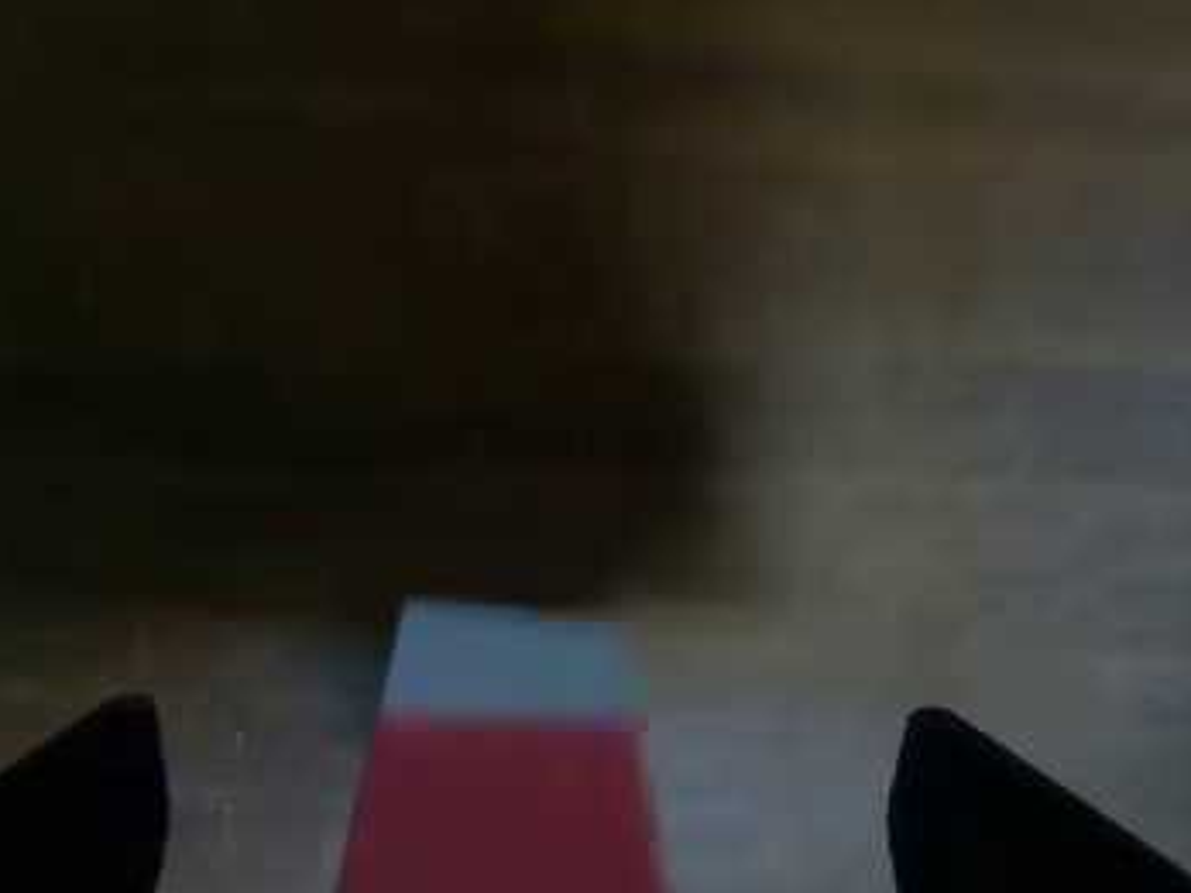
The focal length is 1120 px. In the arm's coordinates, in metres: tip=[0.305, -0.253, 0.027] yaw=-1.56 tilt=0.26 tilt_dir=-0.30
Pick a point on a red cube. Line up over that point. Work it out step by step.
Red cube: pixel (509, 839)
Spot straight below the gripper: (517, 775)
Gap right in the picture ≈ -0.001 m
Gap up in the picture ≈ -0.002 m
Picture right, in the arm's axes = (cos(yaw), sin(yaw)) = (cos(-1.56), sin(-1.56)) = (0.011, -1.000)
Picture up, in the arm's axes = (-sin(yaw), cos(yaw)) = (1.000, 0.011)
Move = gap right × picture right + gap up × picture up = -0.001 × (0.011, -1.000) + (-0.002) × (1.000, 0.011) = (-0.002, 0.001) m
Goal = tip + move = (0.305, -0.253) + (-0.002, 0.001) = (0.303, -0.252) m
Length of the move = √((-0.002)² + 0.001²) = 0.002 m
Lined up to begin with (within 0.02 m)? 0.002 < 0.02, so yes
